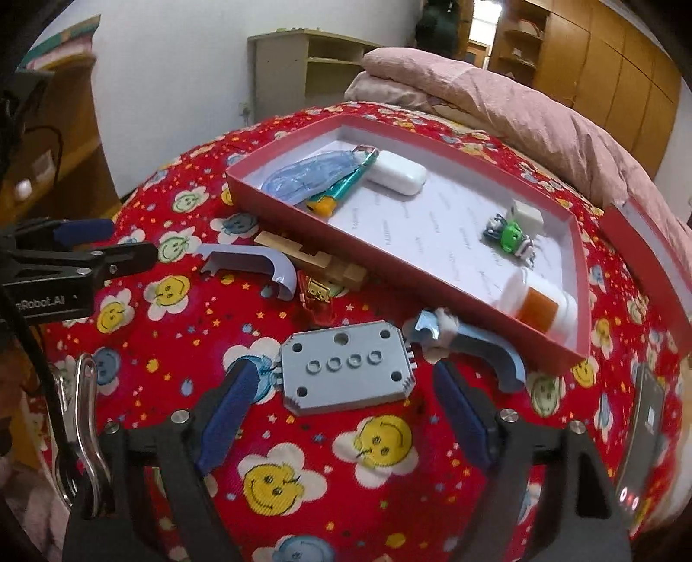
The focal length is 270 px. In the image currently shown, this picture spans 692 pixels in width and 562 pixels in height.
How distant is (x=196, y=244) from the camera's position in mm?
175

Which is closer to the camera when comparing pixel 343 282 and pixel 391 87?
pixel 343 282

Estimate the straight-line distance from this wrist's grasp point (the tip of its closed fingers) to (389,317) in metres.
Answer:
0.04

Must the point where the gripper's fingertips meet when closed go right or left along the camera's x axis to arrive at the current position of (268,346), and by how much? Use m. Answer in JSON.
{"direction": "left", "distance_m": 0.042}

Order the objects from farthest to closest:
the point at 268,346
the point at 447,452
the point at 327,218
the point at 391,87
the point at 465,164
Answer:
the point at 391,87 > the point at 465,164 > the point at 327,218 > the point at 268,346 > the point at 447,452

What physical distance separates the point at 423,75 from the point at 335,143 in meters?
0.56

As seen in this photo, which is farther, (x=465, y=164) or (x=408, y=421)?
(x=465, y=164)

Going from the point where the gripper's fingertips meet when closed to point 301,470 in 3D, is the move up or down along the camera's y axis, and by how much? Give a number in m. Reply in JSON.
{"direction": "down", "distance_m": 0.045}

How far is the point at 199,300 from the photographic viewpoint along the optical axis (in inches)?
5.90

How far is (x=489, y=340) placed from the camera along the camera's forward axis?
0.408ft

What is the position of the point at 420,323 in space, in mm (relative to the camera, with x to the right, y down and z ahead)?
(37, 16, 127)

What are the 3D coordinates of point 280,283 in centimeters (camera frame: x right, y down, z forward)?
(-3.4, -0.4, 13.8)

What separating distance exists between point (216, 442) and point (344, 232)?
0.12 m

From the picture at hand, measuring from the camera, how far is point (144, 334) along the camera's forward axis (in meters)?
0.13

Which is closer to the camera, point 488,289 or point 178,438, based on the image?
point 178,438

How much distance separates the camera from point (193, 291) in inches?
6.03

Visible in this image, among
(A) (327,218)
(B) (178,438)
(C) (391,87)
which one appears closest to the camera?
(B) (178,438)

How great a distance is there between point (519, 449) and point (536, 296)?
90 mm

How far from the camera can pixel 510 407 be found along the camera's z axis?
120 millimetres

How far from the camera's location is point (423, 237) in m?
0.19

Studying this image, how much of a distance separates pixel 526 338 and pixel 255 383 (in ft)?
0.45

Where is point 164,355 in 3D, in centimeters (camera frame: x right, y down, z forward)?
(-10.6, 3.8, 12.7)

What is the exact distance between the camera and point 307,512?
0.09 m

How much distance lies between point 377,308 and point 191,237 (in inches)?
5.90

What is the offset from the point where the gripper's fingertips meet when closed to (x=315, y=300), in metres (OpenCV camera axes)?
(-0.017, -0.031, 0.009)

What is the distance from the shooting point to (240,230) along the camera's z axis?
18.5 cm

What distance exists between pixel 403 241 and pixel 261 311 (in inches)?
4.16
